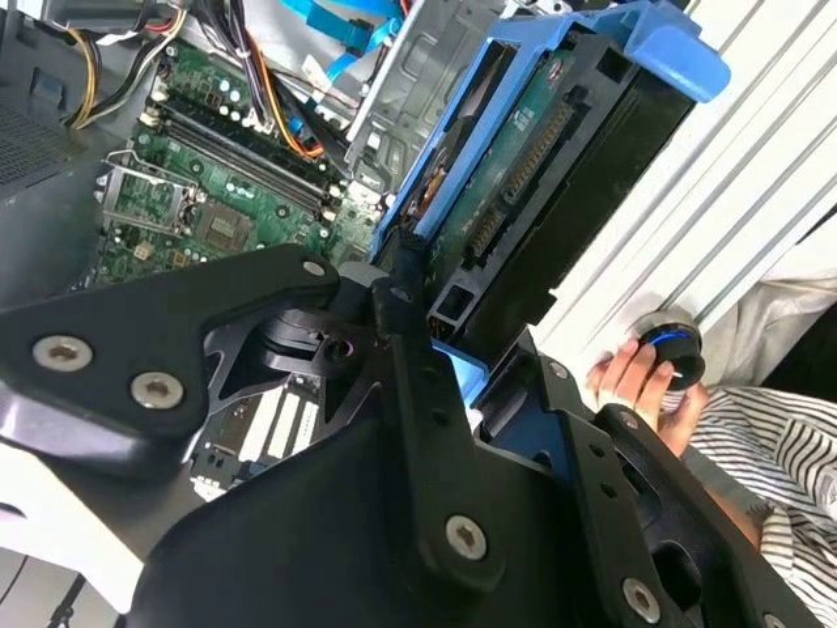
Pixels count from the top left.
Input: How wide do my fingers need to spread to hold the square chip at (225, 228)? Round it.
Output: 4 cm
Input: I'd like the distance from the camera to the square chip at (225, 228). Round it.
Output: 44 cm
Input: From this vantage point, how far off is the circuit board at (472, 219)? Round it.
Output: 13 cm
